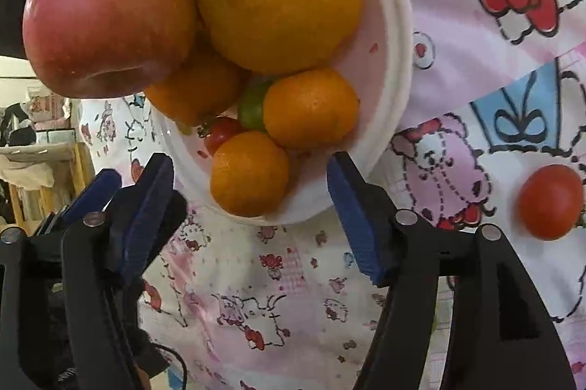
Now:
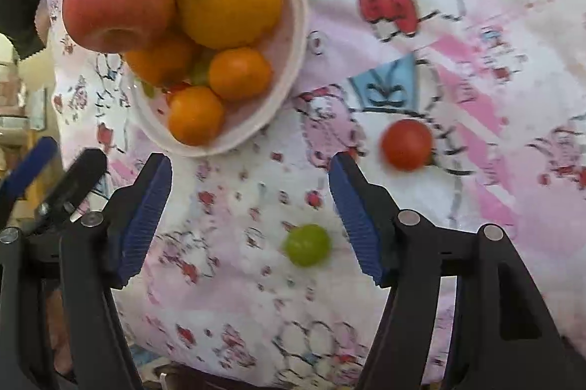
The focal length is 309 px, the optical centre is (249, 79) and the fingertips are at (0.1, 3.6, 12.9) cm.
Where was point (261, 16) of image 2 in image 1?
[333, 17]
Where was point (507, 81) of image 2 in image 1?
out of view
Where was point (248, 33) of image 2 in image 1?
[317, 45]
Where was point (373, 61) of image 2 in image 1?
[503, 75]
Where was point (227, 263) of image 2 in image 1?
[300, 333]
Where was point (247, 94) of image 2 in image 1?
[324, 139]
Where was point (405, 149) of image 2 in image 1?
[552, 209]
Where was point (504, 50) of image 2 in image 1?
out of view
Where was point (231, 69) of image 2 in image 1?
[295, 106]
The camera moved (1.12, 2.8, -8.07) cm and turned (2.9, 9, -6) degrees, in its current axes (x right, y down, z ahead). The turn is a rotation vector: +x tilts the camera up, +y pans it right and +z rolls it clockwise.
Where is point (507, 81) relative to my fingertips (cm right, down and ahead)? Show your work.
In image 1: out of view, so can't triangulate
Depth by eye ~ 14.2 cm
Right of the camera ~ 16.0 cm
Down from the camera ~ 0.1 cm
From the fingertips = (right, down, depth) - fingertips = (16.0, 0.1, 14.2) - (0.1, 3.6, 12.9) = (15.9, -3.5, 1.3) cm
Between the fingers? no
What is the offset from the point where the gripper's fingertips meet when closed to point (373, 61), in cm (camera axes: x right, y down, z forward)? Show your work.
In image 1: (503, 75)
Lens distortion: too large to triangulate
Depth by eye ~ 20.3 cm
Right of the camera ~ 8.6 cm
Down from the camera ~ -1.3 cm
From the fingertips = (right, down, depth) - fingertips = (8.6, -1.3, 20.3) - (0.1, 3.6, 12.9) = (8.5, -4.9, 7.4) cm
Between the fingers? no
